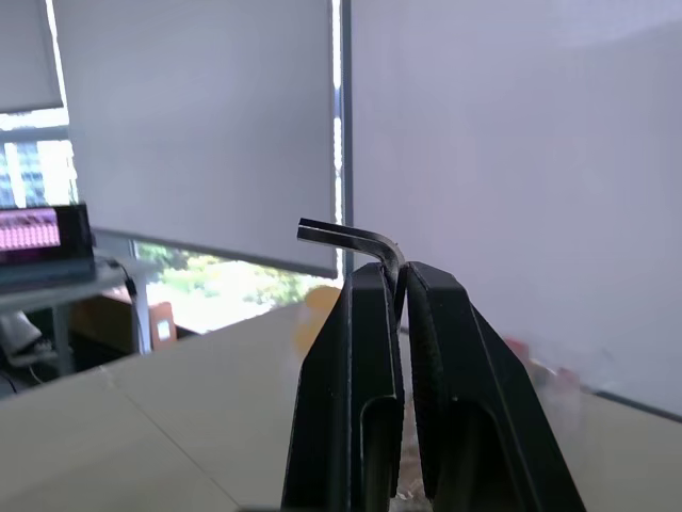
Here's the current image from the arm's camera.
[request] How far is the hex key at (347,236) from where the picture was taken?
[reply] Maybe 4.0 inches.
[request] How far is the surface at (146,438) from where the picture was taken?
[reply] Maybe 18.4 inches.
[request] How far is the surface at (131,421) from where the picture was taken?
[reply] Maybe 19.7 inches.
